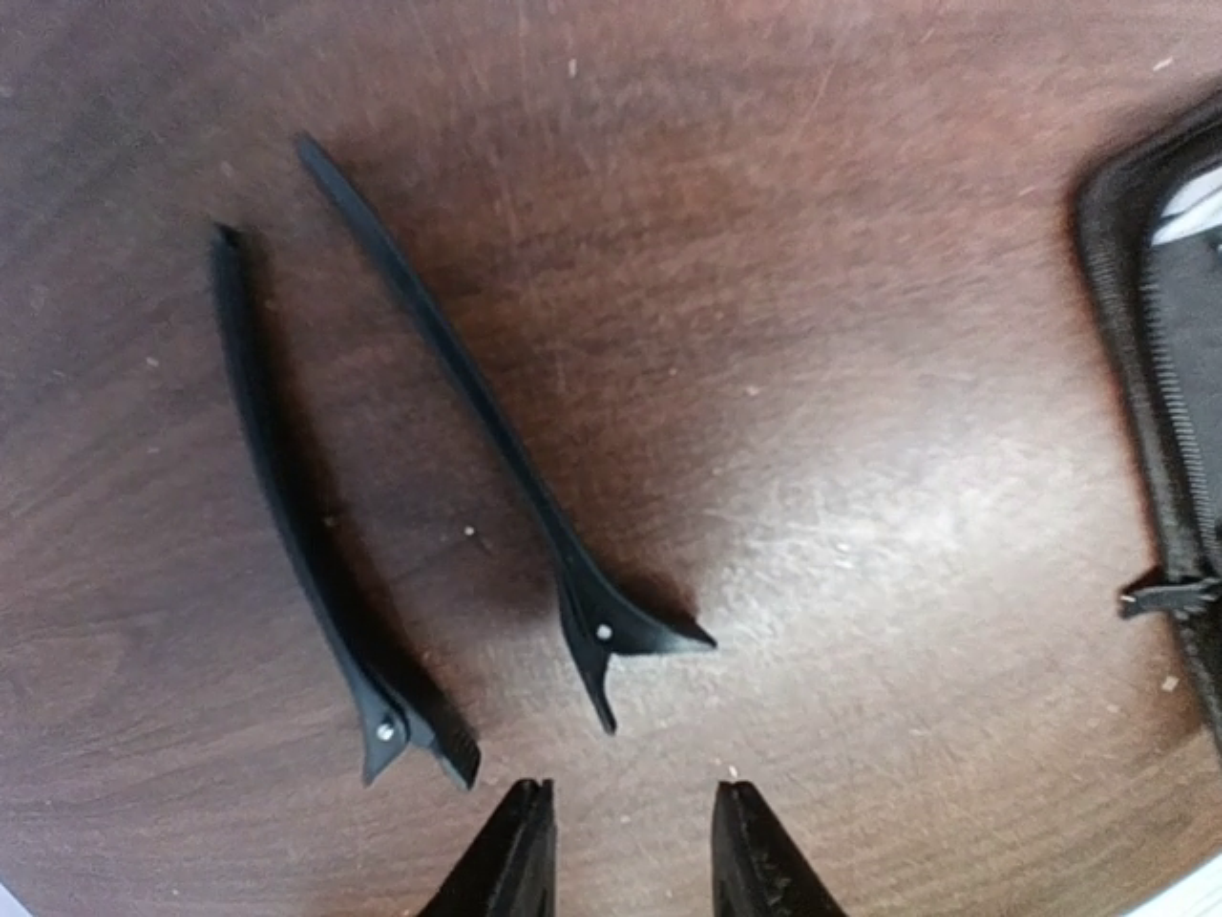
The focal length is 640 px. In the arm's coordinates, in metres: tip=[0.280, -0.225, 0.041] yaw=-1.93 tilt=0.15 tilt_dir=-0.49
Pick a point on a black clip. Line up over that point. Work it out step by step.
Black clip: pixel (604, 621)
Where the gripper would land: (630, 692)
Error right in the picture ≈ -0.005 m
Error up in the picture ≈ 0.021 m
Picture right, in the arm's axes = (cos(yaw), sin(yaw)) = (cos(-1.93), sin(-1.93)) = (-0.352, -0.936)
Picture up, in the arm's axes = (-sin(yaw), cos(yaw)) = (0.936, -0.352)
Move = error right * picture right + error up * picture up = -0.005 * (-0.352, -0.936) + 0.021 * (0.936, -0.352) = (0.021, -0.003) m
Target = tip + move = (0.280, -0.225) + (0.021, -0.003) = (0.301, -0.228) m
Length of the move = sqrt(0.021^2 + (-0.003)^2) = 0.021 m
Lined up already (within 0.02 m)? 0.021 >= 0.02, so no
